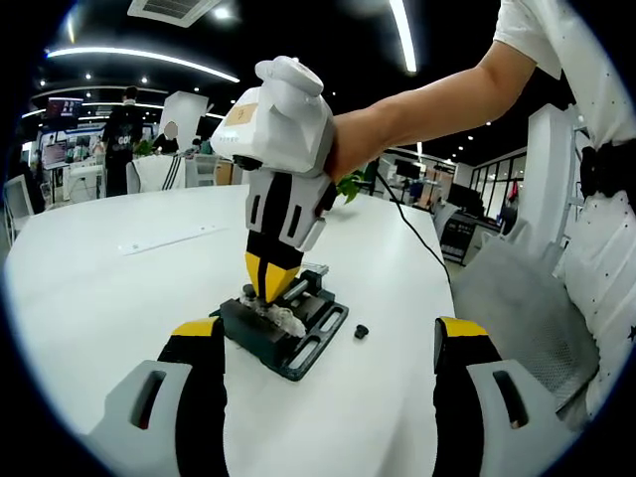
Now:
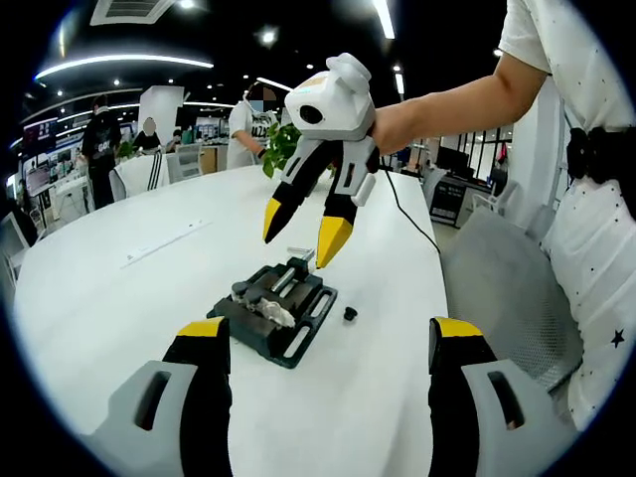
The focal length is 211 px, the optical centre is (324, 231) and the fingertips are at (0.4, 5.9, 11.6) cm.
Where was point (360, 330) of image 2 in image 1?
[370, 347]
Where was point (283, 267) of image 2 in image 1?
[296, 280]
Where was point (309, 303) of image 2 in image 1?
[320, 317]
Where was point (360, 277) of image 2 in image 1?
[372, 297]
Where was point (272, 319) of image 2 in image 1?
[282, 327]
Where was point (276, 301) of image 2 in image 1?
[289, 308]
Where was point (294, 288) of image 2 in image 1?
[306, 301]
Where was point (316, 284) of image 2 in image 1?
[328, 300]
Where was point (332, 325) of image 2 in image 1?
[341, 341]
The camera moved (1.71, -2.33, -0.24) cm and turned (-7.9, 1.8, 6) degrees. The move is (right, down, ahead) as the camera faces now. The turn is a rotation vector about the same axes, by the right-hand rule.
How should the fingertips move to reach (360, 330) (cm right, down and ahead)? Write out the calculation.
Same point in image 1: (370, 347)
Lens distortion: too large to triangulate
Estimated depth ≈ 26.4 cm
Right of the camera ≈ 5.0 cm
Down from the camera ≈ 13.7 cm
Offset = (right, down, depth) − fingertips = (5.0, 13.7, 26.4) − (0.4, 5.9, 11.6) = (4.6, 7.8, 14.8) cm
Between the fingers? no
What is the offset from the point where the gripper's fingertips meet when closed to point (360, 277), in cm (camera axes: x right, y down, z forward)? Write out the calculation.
Same point in image 1: (372, 297)
Lens distortion: too large to triangulate
Estimated depth ≈ 37.7 cm
Right of the camera ≈ 6.5 cm
Down from the camera ≈ 8.6 cm
Offset = (right, down, depth) − fingertips = (6.5, 8.6, 37.7) − (0.4, 5.9, 11.6) = (6.1, 2.7, 26.1) cm
Between the fingers? no
